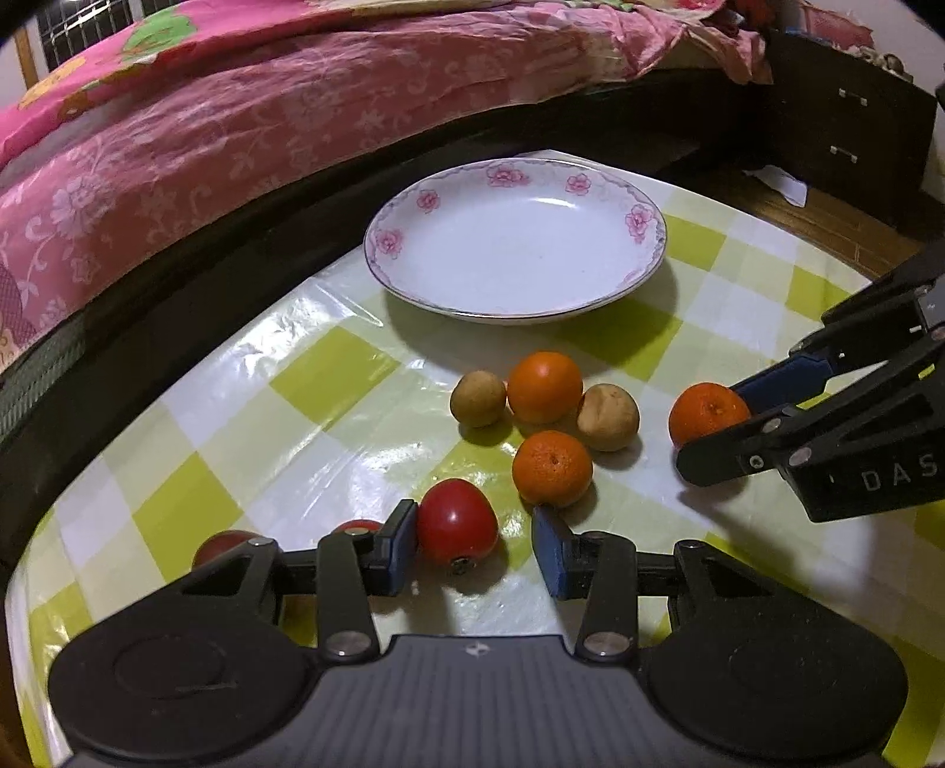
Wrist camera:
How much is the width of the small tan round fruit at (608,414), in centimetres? Maybe 2.6 cm.
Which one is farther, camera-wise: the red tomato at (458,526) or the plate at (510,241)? Farther: the plate
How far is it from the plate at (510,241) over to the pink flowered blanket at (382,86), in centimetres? They're about 15.8 cm apart.
